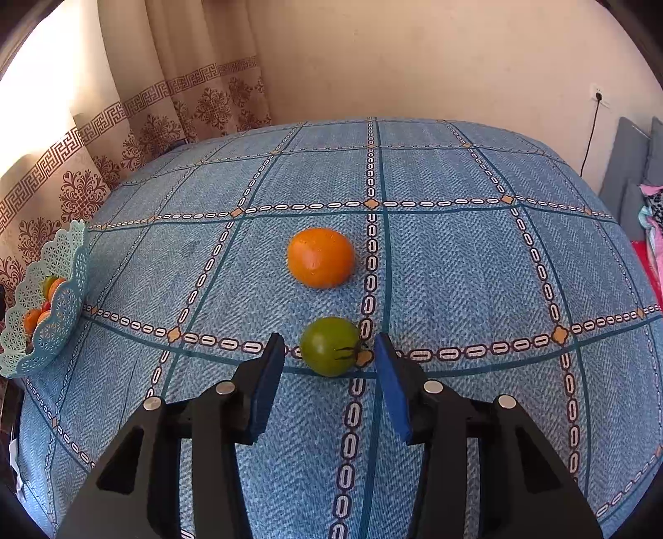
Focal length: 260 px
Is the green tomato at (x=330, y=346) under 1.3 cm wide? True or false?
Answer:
false
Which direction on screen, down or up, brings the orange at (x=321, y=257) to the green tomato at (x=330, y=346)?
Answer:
down
